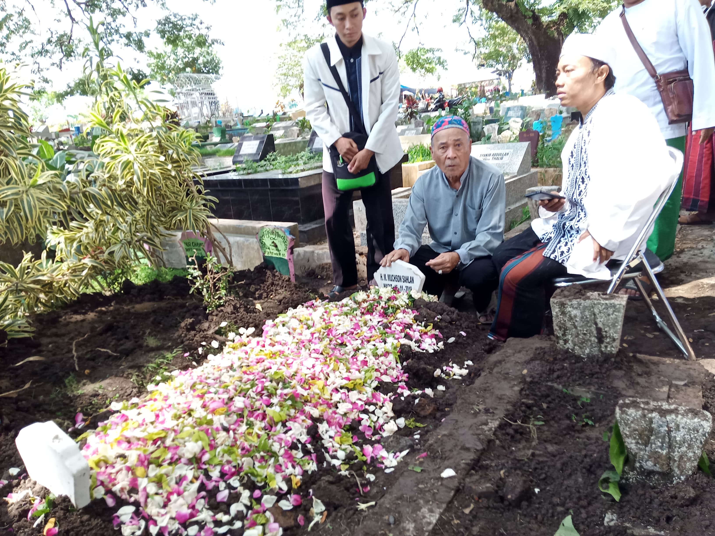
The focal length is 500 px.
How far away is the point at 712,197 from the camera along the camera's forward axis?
15.2 feet

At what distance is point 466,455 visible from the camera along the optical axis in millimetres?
1771

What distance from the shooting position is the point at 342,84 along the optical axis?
135 inches

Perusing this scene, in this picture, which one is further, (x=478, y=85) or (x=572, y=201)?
(x=478, y=85)

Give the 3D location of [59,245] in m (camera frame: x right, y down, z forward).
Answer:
(-1.92, -0.15, 3.24)

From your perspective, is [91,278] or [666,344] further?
[91,278]

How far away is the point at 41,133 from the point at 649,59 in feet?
62.0

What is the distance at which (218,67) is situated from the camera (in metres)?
34.0

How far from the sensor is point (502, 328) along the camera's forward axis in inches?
110

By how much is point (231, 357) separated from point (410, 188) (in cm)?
323

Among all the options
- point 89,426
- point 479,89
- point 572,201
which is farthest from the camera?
point 479,89

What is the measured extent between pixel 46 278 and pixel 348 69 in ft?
7.64

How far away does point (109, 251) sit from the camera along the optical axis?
3.22 metres

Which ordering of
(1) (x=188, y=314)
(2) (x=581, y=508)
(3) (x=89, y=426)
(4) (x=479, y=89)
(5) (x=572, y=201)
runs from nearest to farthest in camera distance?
(2) (x=581, y=508) → (3) (x=89, y=426) → (5) (x=572, y=201) → (1) (x=188, y=314) → (4) (x=479, y=89)

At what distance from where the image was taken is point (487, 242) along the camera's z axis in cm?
314

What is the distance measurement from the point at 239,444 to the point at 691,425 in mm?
1463

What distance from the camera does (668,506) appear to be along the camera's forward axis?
4.95 ft

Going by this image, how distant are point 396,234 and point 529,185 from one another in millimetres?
2100

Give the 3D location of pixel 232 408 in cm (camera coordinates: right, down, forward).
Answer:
(-48, 54, 194)

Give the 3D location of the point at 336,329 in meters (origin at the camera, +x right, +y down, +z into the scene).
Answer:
(-0.12, 0.34, 2.73)

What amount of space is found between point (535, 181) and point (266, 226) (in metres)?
3.59

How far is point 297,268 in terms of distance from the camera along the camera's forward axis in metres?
4.41

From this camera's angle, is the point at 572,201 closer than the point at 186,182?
Yes
